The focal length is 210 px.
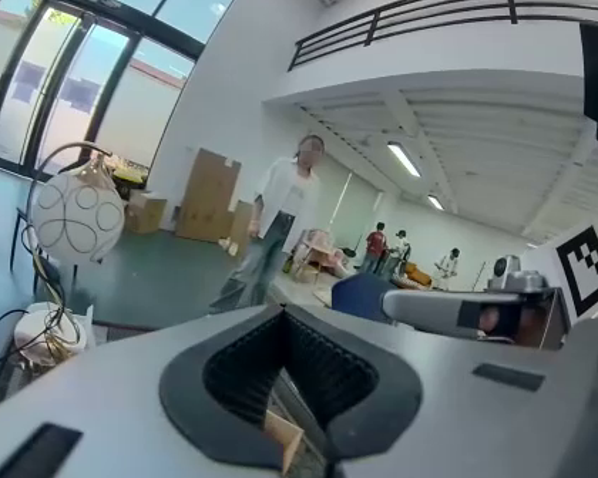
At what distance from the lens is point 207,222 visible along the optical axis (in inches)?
110.61

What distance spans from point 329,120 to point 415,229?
370.7 centimetres

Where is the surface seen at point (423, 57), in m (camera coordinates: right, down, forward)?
(1.003, -1.335, 1.172)

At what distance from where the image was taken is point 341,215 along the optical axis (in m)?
5.17

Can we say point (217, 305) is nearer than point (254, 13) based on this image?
Yes

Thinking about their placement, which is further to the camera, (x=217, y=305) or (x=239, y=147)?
(x=239, y=147)

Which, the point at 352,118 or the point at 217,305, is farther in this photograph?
the point at 352,118

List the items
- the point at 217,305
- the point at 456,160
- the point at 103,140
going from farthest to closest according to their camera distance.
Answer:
the point at 456,160 → the point at 103,140 → the point at 217,305

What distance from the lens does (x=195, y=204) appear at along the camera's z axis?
2628 mm

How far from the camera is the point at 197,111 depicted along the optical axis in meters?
2.37

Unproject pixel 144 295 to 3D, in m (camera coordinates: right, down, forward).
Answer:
(-1.132, 0.461, 1.383)

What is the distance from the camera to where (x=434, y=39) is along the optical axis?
1088mm

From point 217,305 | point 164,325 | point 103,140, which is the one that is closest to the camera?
point 164,325

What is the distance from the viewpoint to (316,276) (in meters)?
4.08

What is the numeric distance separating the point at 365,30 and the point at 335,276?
421.6 cm

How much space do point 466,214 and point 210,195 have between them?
17.921 ft

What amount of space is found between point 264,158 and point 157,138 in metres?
1.62

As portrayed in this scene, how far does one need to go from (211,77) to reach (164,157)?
129.8 cm

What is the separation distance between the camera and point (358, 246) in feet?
19.53

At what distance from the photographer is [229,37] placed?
2.13 metres

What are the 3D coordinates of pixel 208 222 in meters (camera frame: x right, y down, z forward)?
(-1.253, -0.205, 2.824)

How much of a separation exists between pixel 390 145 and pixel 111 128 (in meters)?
3.71

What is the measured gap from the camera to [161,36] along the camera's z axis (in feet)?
5.62
